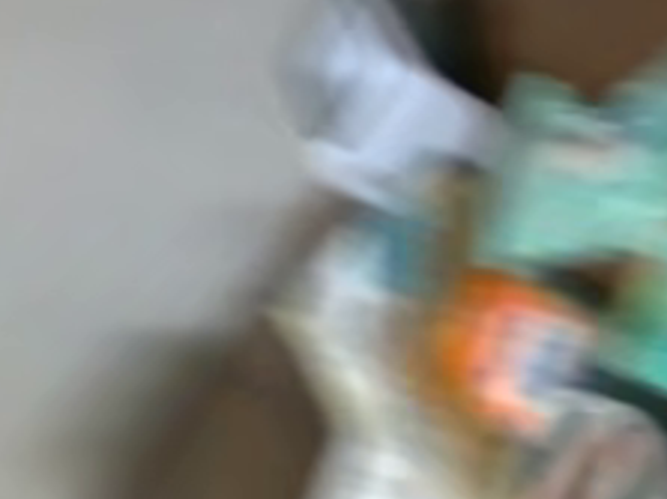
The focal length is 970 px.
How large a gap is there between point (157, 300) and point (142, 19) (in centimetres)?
28.9

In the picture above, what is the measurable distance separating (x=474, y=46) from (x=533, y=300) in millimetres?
236

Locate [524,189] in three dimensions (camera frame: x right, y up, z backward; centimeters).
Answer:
(7.0, 2.3, -37.5)

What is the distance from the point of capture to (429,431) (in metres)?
0.379

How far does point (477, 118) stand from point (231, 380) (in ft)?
1.010

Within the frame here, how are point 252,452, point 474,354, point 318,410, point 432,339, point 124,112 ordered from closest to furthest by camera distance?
1. point 474,354
2. point 432,339
3. point 318,410
4. point 252,452
5. point 124,112

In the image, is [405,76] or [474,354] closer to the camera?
[474,354]

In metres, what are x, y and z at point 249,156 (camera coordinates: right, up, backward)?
(-0.065, 0.071, -0.735)

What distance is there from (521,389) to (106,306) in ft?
1.880

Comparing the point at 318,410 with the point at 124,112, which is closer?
the point at 318,410

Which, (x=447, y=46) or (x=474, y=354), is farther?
(x=447, y=46)

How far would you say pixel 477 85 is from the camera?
1.777 feet

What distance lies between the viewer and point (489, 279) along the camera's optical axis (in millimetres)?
393

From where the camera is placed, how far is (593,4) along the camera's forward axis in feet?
1.510

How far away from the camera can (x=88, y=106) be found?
2.310 feet

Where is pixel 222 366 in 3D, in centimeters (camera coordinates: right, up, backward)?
(-8.9, -9.1, -76.7)

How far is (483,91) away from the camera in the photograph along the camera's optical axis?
530 mm

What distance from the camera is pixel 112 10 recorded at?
0.646 metres

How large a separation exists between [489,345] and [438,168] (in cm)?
18.5

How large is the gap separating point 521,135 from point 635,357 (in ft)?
0.368

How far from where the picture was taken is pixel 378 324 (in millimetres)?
419

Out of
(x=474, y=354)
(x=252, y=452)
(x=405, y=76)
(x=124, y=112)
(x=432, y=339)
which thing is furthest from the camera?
(x=124, y=112)

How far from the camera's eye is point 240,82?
68.7cm
